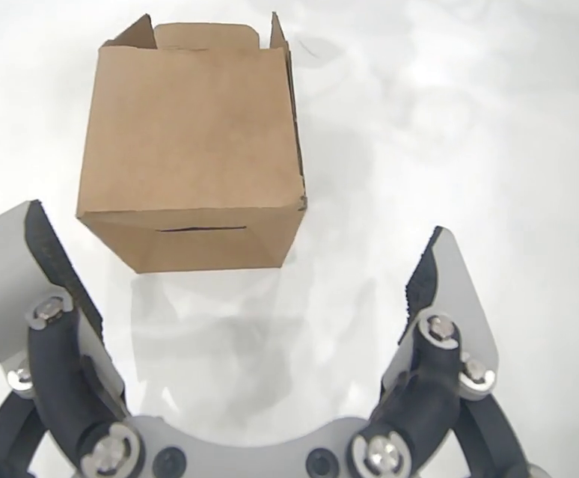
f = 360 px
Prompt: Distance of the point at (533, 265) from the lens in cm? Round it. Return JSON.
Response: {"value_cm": 23}

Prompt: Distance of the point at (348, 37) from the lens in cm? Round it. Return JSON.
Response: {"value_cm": 27}

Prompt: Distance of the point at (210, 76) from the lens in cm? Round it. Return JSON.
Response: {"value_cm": 14}

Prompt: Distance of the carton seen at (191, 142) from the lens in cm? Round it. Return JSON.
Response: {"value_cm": 13}

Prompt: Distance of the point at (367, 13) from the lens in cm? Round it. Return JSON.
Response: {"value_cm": 28}

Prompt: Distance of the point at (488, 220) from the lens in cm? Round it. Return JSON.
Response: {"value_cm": 23}

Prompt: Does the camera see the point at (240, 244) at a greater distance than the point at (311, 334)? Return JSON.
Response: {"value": false}

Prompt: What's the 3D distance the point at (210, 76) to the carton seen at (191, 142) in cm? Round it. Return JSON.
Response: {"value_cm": 3}

